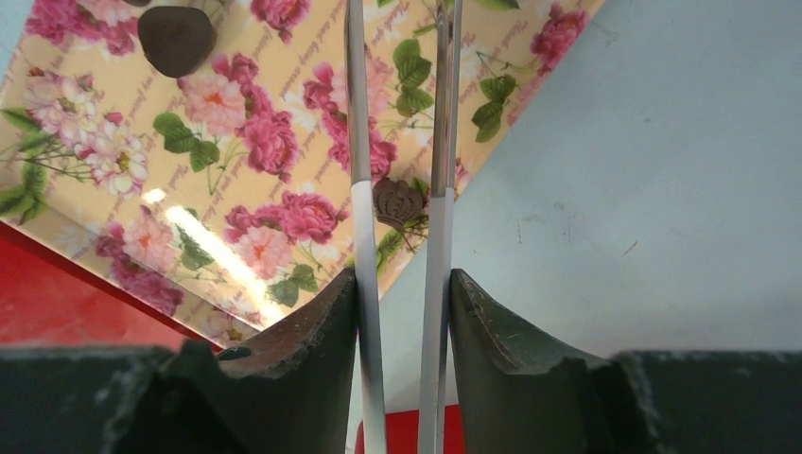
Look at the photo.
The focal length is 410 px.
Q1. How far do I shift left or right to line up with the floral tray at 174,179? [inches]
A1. 4.9 inches to the left.

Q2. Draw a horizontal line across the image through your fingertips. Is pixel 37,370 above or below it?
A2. Below.

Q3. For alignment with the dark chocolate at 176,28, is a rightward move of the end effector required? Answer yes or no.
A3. No.

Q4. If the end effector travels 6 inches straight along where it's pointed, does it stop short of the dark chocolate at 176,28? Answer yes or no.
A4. No.

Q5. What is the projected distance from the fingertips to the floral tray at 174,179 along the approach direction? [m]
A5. 0.079 metres.

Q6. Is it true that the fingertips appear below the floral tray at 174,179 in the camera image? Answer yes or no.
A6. Yes.

